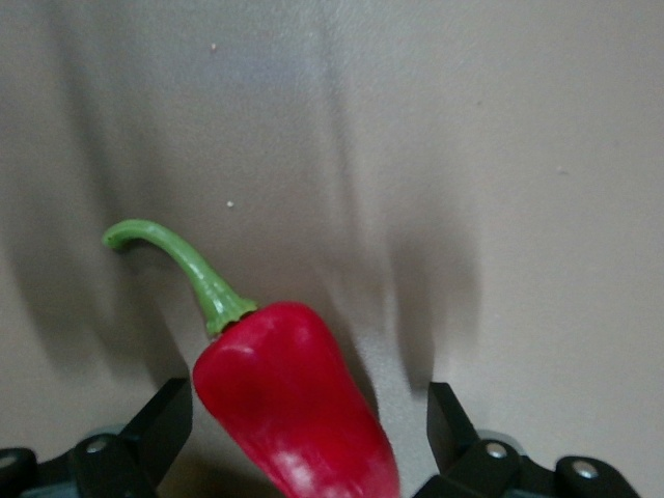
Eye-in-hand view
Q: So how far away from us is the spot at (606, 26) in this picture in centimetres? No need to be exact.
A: 12
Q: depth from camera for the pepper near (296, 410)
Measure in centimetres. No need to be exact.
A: 12
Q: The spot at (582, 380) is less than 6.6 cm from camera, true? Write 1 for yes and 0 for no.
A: 0
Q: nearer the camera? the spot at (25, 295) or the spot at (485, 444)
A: spot at (485, 444)
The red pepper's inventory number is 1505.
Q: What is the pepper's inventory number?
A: It is 1505.
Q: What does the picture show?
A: A red pepper with a curved green stem lies on a plain pale surface between two black gripper fingers.
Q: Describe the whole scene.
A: A shiny red pepper with a curved green stem rests on a pale, greyish surface, partly cut off by the bottom of the picture. Black gripper fingers with visible screws reach in from the lower left and lower right. Soft shadows fall across the surface, which has a few tiny white specks on it.
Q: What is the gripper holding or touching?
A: The gripper doesn't appear to be holding anything; its fingers are open on either side of the red pepper.
